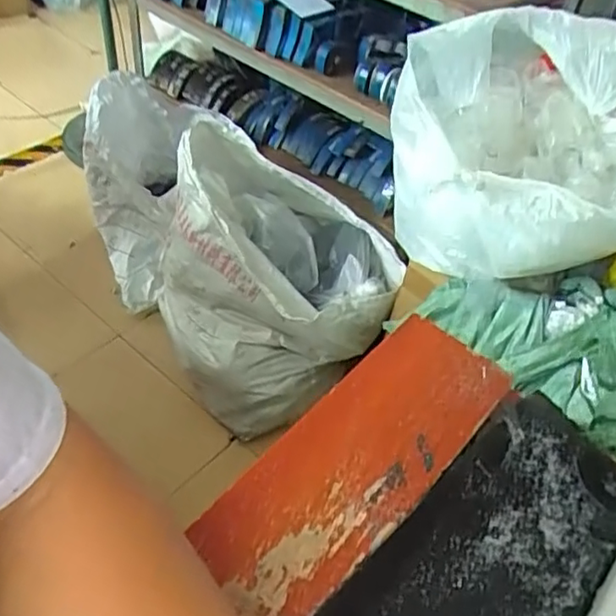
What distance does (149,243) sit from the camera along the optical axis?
5.625 ft

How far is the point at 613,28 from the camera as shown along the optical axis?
3.141 feet

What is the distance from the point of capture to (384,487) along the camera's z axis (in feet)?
1.507

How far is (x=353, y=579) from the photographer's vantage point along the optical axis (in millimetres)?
414

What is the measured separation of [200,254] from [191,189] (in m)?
0.150

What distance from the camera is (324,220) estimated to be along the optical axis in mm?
1517

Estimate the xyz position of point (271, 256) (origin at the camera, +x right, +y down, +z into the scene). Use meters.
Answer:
(-0.087, -0.122, 1.445)

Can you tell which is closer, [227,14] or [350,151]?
[227,14]

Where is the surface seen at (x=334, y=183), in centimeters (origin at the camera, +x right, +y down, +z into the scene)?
(6.5, -30.5, 148.8)

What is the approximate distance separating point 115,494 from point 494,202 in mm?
840

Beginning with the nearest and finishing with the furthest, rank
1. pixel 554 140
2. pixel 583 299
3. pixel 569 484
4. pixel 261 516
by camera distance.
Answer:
1. pixel 261 516
2. pixel 569 484
3. pixel 554 140
4. pixel 583 299

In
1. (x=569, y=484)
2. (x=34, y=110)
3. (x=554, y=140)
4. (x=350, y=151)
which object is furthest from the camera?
(x=34, y=110)

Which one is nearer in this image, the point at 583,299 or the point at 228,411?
the point at 583,299

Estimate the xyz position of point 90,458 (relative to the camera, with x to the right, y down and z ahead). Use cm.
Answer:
(-11.5, 8.0, 32.3)

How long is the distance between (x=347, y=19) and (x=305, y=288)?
0.588 metres

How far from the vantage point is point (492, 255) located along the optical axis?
113.9 centimetres

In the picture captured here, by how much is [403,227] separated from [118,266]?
90.8 centimetres

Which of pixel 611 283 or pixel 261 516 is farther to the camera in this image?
pixel 611 283

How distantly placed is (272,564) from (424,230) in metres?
0.863

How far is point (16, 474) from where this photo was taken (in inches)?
11.27

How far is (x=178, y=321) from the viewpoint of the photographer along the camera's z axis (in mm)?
1542

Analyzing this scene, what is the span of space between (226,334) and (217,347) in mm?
49

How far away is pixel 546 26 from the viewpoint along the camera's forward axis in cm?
99.8
